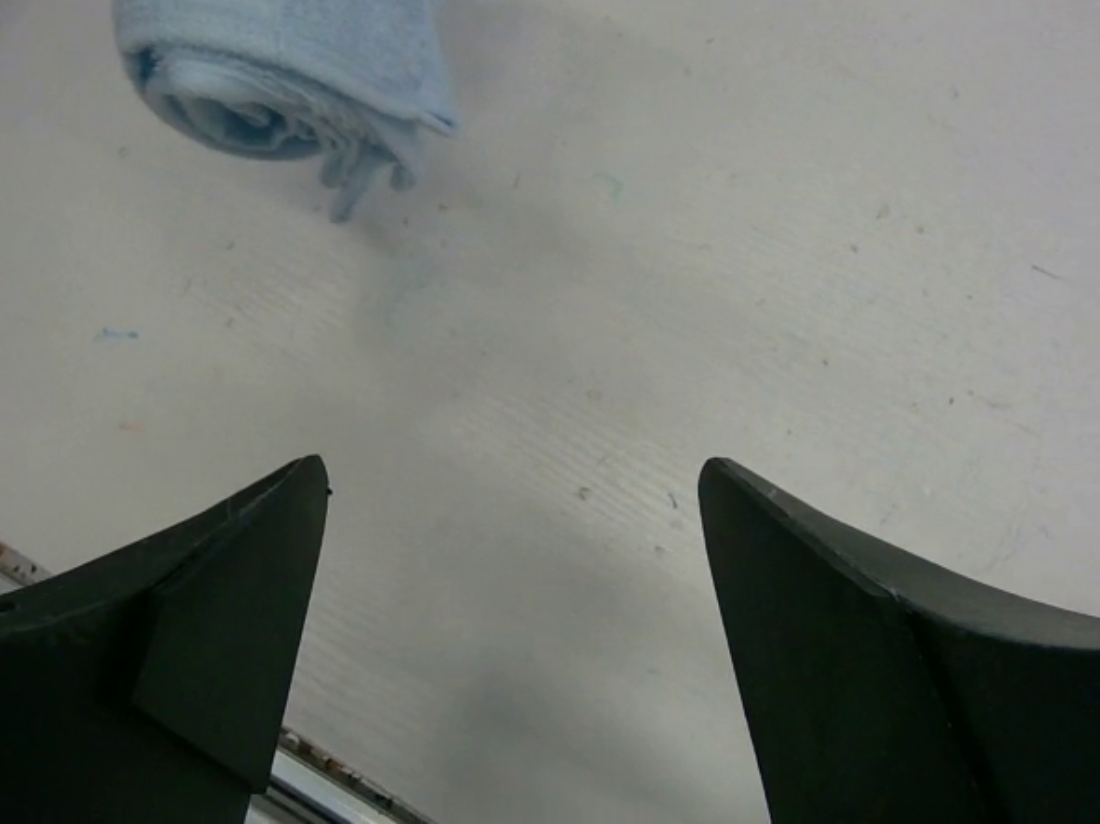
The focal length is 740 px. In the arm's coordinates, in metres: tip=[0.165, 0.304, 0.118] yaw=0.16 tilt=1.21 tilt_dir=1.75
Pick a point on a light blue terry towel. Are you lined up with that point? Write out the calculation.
Light blue terry towel: at (274, 43)
Going straight down, the gripper lands at: (528, 543)
Offset right in the picture ≈ -0.047 m
Offset up in the picture ≈ 0.083 m
Picture right, in the arm's axes = (cos(yaw), sin(yaw)) = (cos(0.16), sin(0.16)) = (0.987, 0.159)
Picture up, in the arm's axes = (-sin(yaw), cos(yaw)) = (-0.159, 0.987)
Move = offset right · picture right + offset up · picture up = -0.047 · (0.987, 0.159) + 0.083 · (-0.159, 0.987) = (-0.060, 0.074) m
Goal = tip + move = (0.165, 0.304) + (-0.060, 0.074) = (0.105, 0.378) m
Length of the move = √((-0.060)² + 0.074²) = 0.095 m
Lined up (within 0.02 m)? 0.095 ≥ 0.02, so no
